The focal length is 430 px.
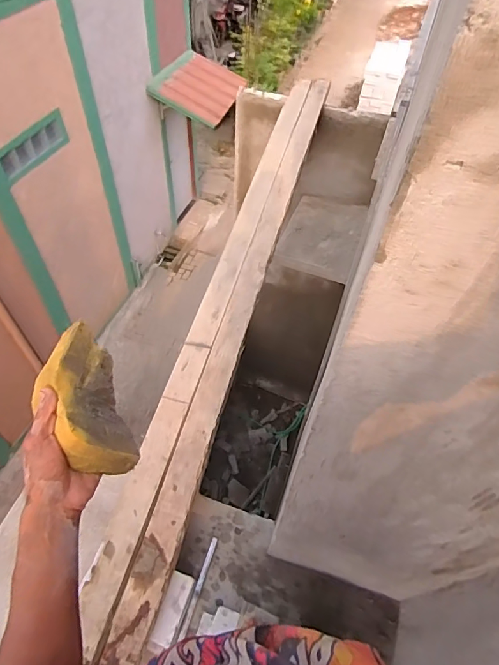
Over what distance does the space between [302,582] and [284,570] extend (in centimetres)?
7.7

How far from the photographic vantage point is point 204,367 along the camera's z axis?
71.06 inches

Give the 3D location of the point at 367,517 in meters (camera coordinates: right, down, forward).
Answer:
(0.288, 0.449, 1.036)

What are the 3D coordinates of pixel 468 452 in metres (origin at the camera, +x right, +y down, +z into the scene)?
(0.350, 0.191, 0.680)

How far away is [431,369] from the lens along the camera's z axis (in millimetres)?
559

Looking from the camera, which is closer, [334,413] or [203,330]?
[334,413]

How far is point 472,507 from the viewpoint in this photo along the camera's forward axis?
82.2 centimetres

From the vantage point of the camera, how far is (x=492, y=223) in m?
0.384

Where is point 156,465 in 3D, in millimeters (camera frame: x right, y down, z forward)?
(-339, 486, 1556)

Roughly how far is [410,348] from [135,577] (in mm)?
1292

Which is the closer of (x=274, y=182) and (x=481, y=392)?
(x=481, y=392)

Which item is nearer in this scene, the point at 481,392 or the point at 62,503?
the point at 62,503

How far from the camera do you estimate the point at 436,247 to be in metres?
0.419

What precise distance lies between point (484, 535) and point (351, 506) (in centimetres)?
27.7

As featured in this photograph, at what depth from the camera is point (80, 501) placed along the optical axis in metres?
0.428

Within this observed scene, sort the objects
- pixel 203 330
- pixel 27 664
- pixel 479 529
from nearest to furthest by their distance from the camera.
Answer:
1. pixel 27 664
2. pixel 479 529
3. pixel 203 330

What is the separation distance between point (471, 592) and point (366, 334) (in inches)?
36.41

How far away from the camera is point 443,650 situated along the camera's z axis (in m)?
1.132

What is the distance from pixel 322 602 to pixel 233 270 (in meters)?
1.444

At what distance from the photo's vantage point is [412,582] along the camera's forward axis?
52.57 inches

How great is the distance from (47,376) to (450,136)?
44.8 centimetres

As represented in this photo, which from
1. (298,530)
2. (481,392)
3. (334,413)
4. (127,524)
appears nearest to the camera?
(481,392)

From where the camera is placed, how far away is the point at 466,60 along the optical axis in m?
0.299
